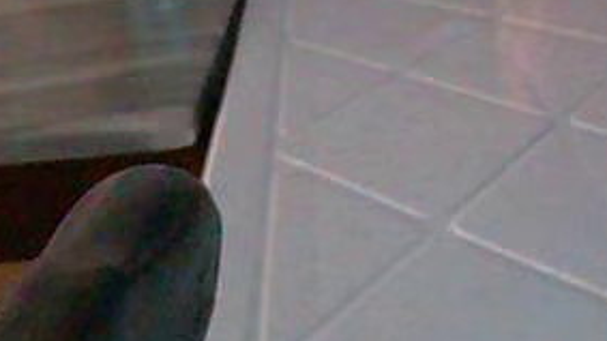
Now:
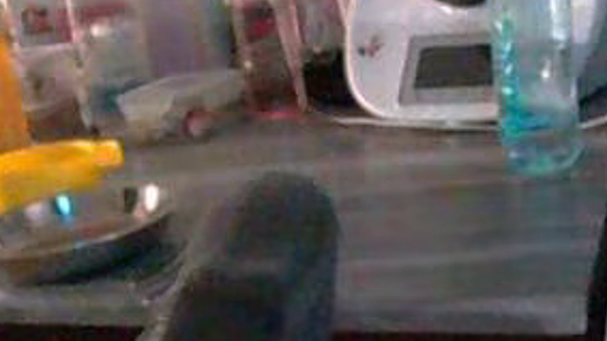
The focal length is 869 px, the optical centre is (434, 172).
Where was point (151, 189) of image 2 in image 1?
out of view
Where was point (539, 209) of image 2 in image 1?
[156, 22]
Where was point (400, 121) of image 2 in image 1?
out of view
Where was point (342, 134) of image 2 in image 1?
out of view
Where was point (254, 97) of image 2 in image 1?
out of view
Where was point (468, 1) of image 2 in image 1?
out of view
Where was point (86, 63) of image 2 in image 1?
out of view
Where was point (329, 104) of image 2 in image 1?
out of view
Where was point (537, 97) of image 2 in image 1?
out of view
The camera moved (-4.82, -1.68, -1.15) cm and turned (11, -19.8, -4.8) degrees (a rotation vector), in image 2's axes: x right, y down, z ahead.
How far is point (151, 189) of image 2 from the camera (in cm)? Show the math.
Same point in image 1: out of view, so can't triangulate
Depth by eye ≈ 68.0 cm
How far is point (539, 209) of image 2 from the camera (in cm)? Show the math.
Same point in image 1: (156, 22)
Lens distortion: small
With the camera's turn undone = (156, 22) rotated by (-11, 19.8, 4.8) degrees = (473, 186)
Parallax in x = 473 - 539 = -66 px
Pixels from centre = 473 - 434 = 39 px
Depth = (focal length · move right - pixels from centre · move ahead) / parallax = (869 · (-4.82) - 39 · (-1.15)) / (-66) = (-4188.58 - (-44.85)) / (-66) = -4143.73 / (-66) = 62.8 cm
